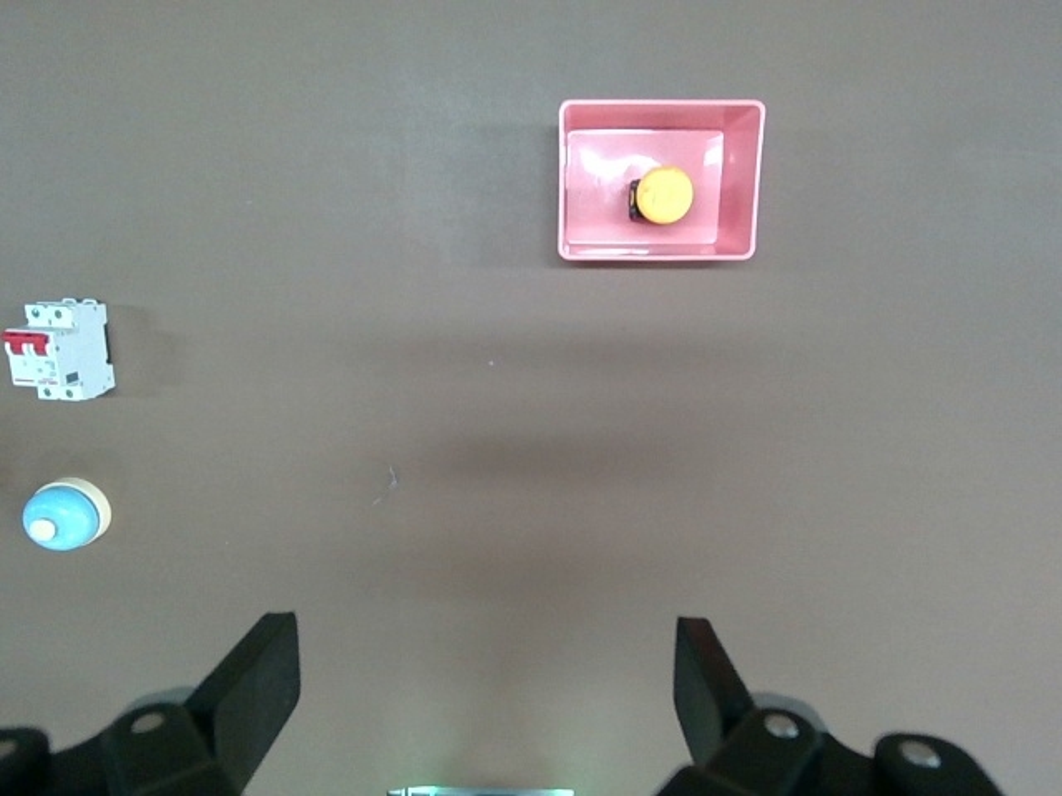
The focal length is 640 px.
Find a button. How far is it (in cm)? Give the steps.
Location: (664, 194)
Edge pixels: (633, 195), (692, 195)
Apparent span = 692 - 633 = 59 px
Real span ≈ 4.1 cm
Distance from the camera = focal length * real span / apparent span = 640 * 4.1 / 59 = 44.5 cm
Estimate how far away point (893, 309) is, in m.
0.551
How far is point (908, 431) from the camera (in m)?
0.579
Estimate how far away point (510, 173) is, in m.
0.520
